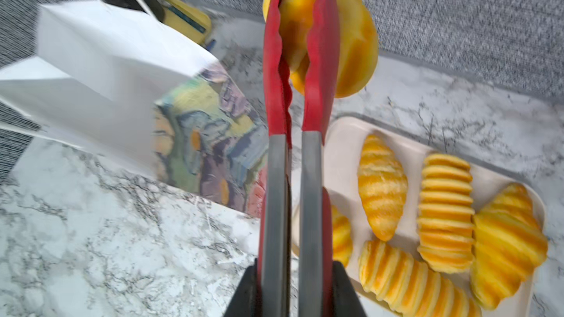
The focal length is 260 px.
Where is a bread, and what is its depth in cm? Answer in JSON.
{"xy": [382, 177], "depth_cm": 35.9}
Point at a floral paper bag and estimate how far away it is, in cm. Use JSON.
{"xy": [210, 133], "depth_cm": 24.4}
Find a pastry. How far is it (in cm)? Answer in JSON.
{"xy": [509, 239], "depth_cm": 31.2}
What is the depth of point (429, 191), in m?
0.356
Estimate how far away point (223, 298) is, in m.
0.390
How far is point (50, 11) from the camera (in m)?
0.245
